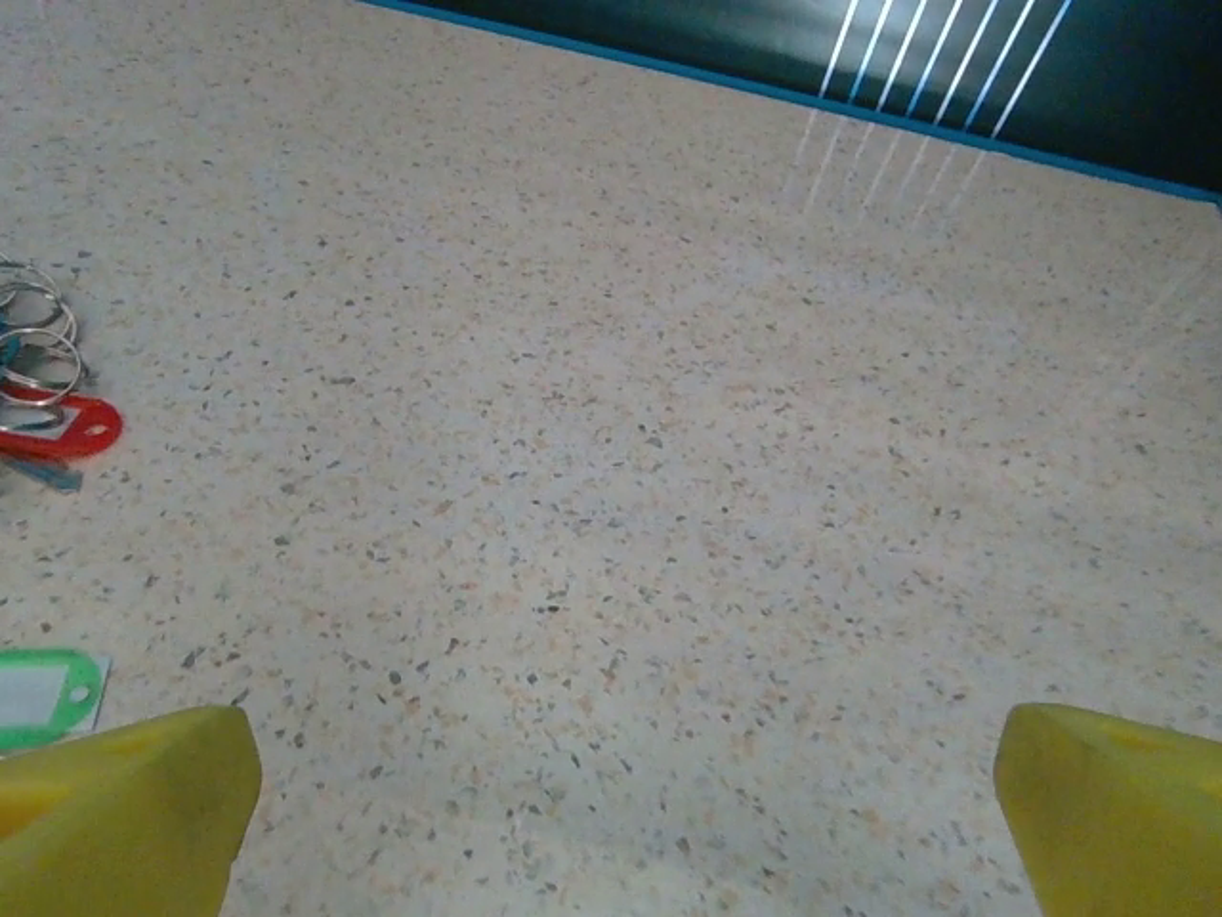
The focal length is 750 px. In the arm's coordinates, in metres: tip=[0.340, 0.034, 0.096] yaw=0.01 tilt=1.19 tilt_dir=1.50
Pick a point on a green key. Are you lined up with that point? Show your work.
Green key: at (42, 692)
Spot straight below the gripper: (556, 894)
Offset right in the picture ≈ -0.117 m
Offset up in the picture ≈ 0.036 m
Picture right, in the arm's axes = (cos(yaw), sin(yaw)) = (cos(0.01), sin(0.01)) = (1.000, 0.010)
Picture up, in the arm's axes = (-sin(yaw), cos(yaw)) = (-0.010, 1.000)
Move = offset right × picture right + offset up × picture up = -0.117 × (1.000, 0.010) + 0.036 × (-0.010, 1.000) = (-0.117, 0.035) m
New position = tip + move = (0.340, 0.034) + (-0.117, 0.035) = (0.223, 0.069) m
Length of the move = √((-0.117)² + 0.035²) = 0.122 m
Lined up (within 0.02 m)? 0.122 ≥ 0.02, so no
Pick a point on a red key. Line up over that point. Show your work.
Red key: at (58, 430)
Spot straight below the gripper: (556, 894)
Offset right in the picture ≈ -0.146 m
Offset up in the picture ≈ 0.109 m
Picture right, in the arm's axes = (cos(yaw), sin(yaw)) = (cos(0.01), sin(0.01)) = (1.000, 0.010)
Picture up, in the arm's axes = (-sin(yaw), cos(yaw)) = (-0.010, 1.000)
Move = offset right × picture right + offset up × picture up = -0.146 × (1.000, 0.010) + 0.109 × (-0.010, 1.000) = (-0.147, 0.108) m
New position = tip + move = (0.340, 0.034) + (-0.147, 0.108) = (0.193, 0.142) m
Length of the move = √((-0.147)² + 0.108²) = 0.182 m
Already lined up (within 0.02 m)? 0.182 ≥ 0.02, so no
